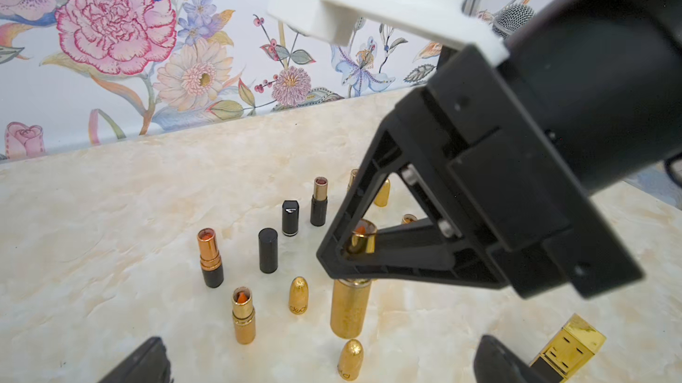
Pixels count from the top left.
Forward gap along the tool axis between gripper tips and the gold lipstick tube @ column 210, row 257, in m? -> Roughly 0.174 m ahead of the tips.
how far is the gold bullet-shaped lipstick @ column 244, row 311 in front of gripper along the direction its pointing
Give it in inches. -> Roughly 4.8 in.
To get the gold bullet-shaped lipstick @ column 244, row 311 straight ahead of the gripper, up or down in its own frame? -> To aim directly at the gold bullet-shaped lipstick @ column 244, row 311, the end effector must shift, in its own frame, down.
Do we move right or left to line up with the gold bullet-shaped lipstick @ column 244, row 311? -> Pretty sure it's left.
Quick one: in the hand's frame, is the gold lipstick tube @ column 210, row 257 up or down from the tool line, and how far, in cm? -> The up/down offset of the gold lipstick tube @ column 210, row 257 from the tool axis, in the gripper's frame, is 11.3 cm down.
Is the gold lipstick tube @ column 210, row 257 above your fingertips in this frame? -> Yes.
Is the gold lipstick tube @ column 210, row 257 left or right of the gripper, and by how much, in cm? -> Roughly 10.8 cm left for the gold lipstick tube @ column 210, row 257.
